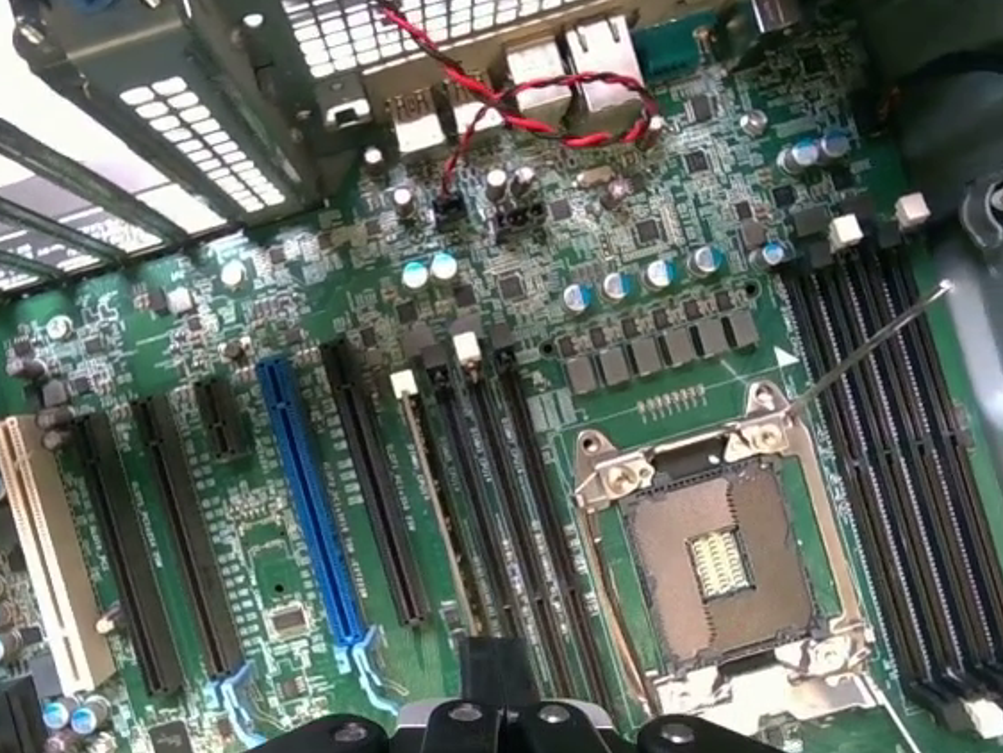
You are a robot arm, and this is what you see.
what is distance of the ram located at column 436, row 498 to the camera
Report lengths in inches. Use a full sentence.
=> The camera sees the ram located at column 436, row 498 at a depth of 8.6 inches.
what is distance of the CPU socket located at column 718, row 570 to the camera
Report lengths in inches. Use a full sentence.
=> The camera sees the CPU socket located at column 718, row 570 at a depth of 8.7 inches.
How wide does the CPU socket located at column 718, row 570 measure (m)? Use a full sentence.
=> The width across the CPU socket located at column 718, row 570 works out to 0.079 metres.
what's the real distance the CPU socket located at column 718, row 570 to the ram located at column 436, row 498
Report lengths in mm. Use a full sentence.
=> The direct distance between the CPU socket located at column 718, row 570 and the ram located at column 436, row 498 works out to 92 millimetres.
